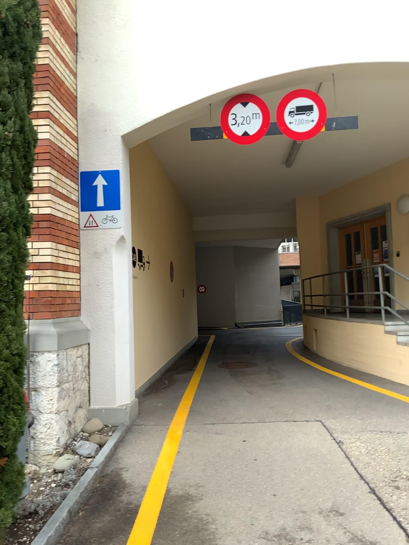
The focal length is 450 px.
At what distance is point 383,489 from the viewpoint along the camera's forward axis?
11.1ft

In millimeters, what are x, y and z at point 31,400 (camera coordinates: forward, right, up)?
(4250, -1615, -1259)

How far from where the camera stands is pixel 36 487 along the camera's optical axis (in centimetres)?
348

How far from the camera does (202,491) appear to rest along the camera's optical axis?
3.46 m

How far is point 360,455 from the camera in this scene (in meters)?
4.00

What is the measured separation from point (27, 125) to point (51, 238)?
198 centimetres

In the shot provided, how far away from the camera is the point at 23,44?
9.00ft

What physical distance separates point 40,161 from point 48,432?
265cm

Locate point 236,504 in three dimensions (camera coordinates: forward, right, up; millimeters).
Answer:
(3252, 236, -1715)

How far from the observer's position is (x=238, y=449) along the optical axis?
4234 mm

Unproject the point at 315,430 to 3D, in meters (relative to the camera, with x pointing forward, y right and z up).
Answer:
(4.64, 1.15, -1.68)

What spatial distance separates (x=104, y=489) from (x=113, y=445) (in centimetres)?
86

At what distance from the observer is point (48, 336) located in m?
4.36

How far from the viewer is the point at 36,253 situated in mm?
4484

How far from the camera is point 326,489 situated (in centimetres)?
341
